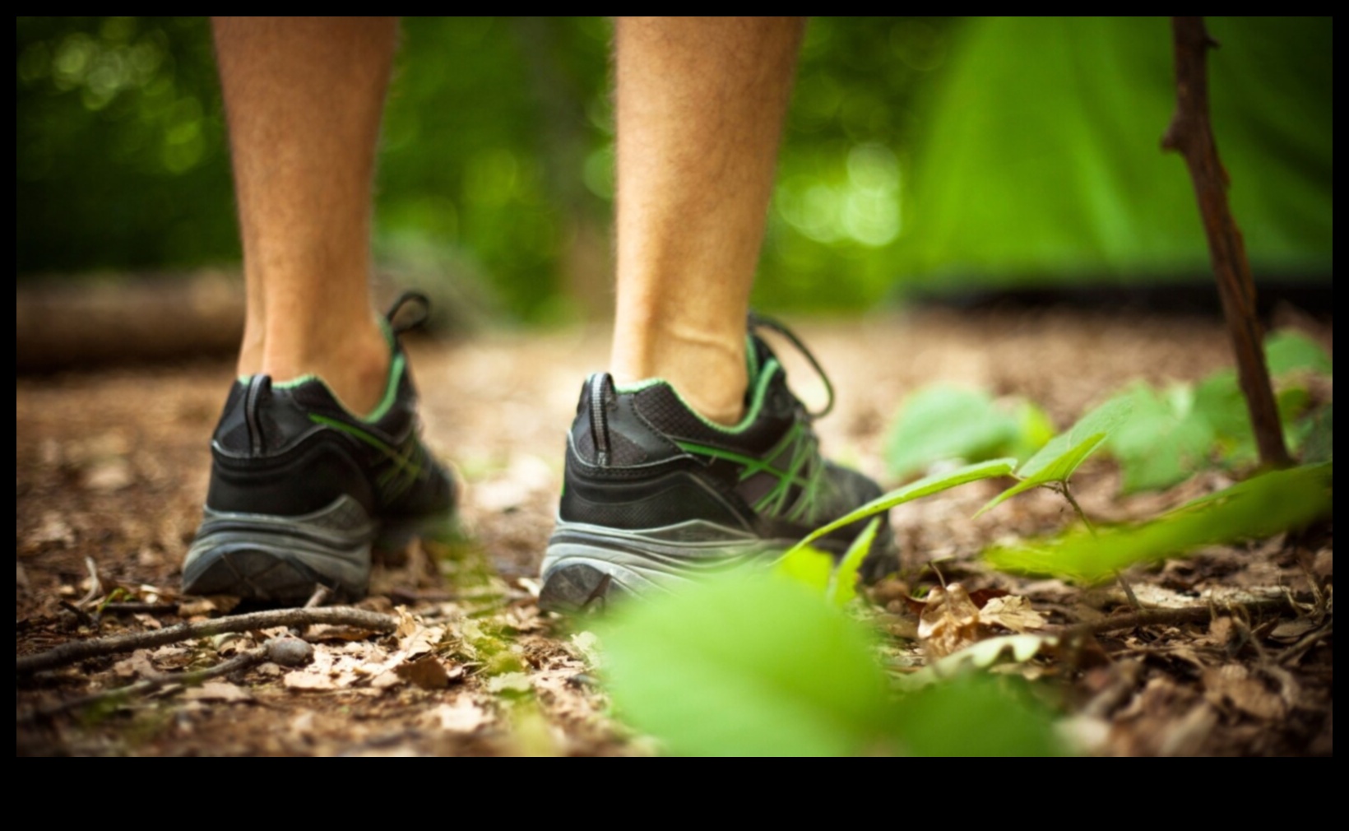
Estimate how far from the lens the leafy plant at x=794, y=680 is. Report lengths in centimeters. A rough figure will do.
39
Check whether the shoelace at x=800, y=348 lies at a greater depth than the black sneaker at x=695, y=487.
yes
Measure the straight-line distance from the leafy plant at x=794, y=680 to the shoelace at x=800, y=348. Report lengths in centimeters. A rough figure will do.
39
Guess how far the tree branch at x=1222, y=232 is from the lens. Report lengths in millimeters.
614
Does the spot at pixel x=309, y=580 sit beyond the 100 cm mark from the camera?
no
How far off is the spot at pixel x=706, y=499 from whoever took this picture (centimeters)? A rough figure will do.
63
